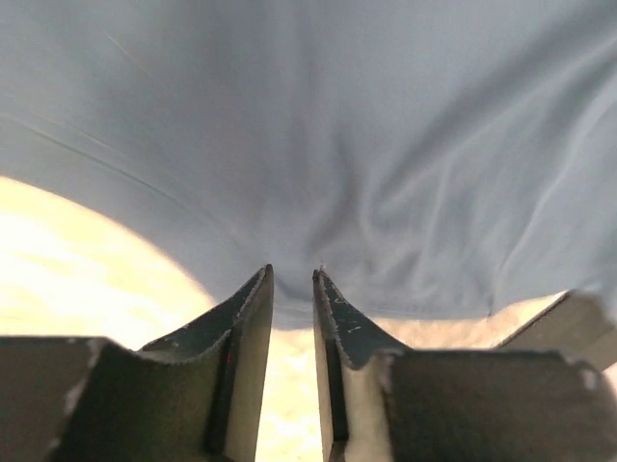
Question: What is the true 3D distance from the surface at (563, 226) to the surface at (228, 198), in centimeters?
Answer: Approximately 20.8cm.

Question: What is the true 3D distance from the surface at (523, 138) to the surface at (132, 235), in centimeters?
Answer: Approximately 20.3cm.

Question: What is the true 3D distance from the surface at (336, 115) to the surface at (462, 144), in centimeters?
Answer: Approximately 7.0cm.

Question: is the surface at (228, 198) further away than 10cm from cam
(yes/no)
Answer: Yes.

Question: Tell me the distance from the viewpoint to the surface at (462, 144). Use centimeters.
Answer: Approximately 19.1cm.

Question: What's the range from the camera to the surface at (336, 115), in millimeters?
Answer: Approximately 169mm.

